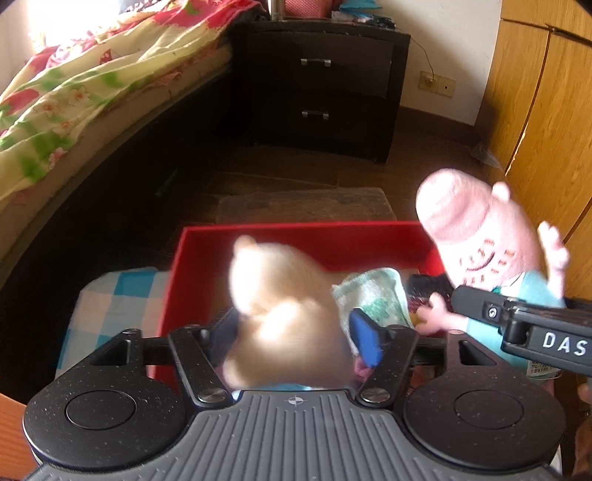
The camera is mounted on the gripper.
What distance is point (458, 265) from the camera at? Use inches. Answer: About 5.7 inches
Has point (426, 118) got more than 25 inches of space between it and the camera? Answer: Yes
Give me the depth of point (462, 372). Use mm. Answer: About 64 millimeters
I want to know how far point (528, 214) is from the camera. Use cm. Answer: About 61.8 centimeters
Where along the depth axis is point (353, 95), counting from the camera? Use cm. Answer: About 76.3 centimeters
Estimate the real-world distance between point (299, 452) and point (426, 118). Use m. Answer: About 1.367 meters
